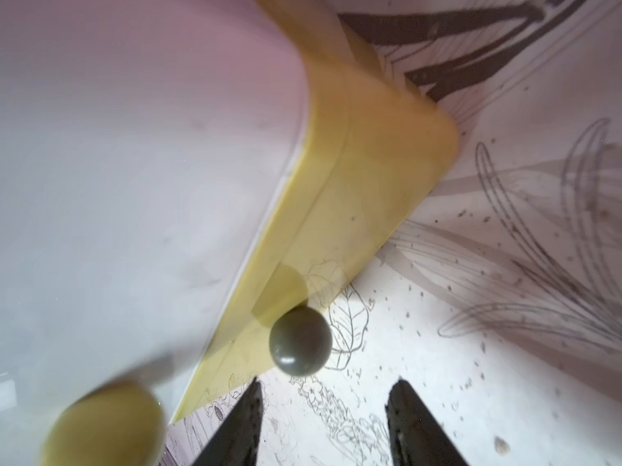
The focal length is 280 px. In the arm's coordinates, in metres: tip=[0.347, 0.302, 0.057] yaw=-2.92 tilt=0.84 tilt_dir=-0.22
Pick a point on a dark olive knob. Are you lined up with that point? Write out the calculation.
Dark olive knob: pixel (301, 340)
Where the gripper would land if lowered straight down: (403, 347)
Offset right in the picture ~ -0.024 m
Offset up in the picture ~ 0.008 m
Picture right, in the arm's axes = (cos(yaw), sin(yaw)) = (cos(-2.92), sin(-2.92)) = (-0.976, -0.220)
Picture up, in the arm's axes = (-sin(yaw), cos(yaw)) = (0.220, -0.976)
Move = offset right * picture right + offset up * picture up = -0.024 * (-0.976, -0.220) + 0.008 * (0.220, -0.976) = (0.025, -0.003) m
Goal = tip + move = (0.347, 0.302) + (0.025, -0.003) = (0.372, 0.299) m
Length of the move = sqrt(0.025**2 + (-0.003)**2) = 0.025 m
Lined up (within 0.02 m)? 0.025 >= 0.02, so no
